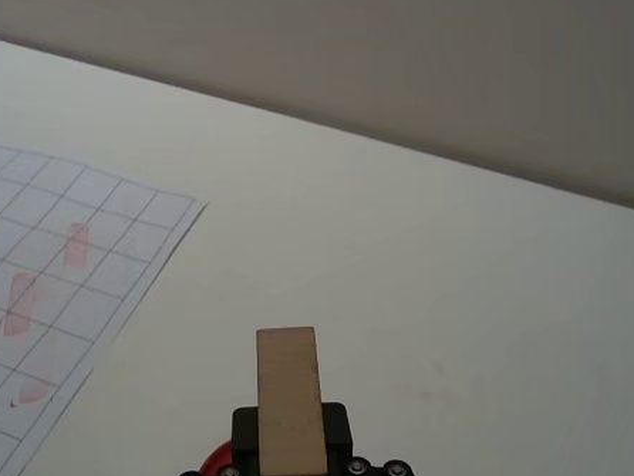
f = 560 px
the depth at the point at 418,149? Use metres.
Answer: 0.407 m
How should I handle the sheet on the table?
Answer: Gently, to avoid creasing it.
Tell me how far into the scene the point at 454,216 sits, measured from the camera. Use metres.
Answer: 0.353 m
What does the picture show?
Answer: A black gripper at the bottom edge with a tan block, above a pale table where a gridded sheet with faint marks lies to the left.
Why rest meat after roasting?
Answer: Resting helps the meat keep its juices when it's cut.
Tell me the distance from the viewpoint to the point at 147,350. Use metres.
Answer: 0.285 m
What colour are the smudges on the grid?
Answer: Pale red or pink.
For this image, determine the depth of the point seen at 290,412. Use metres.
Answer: 0.154 m
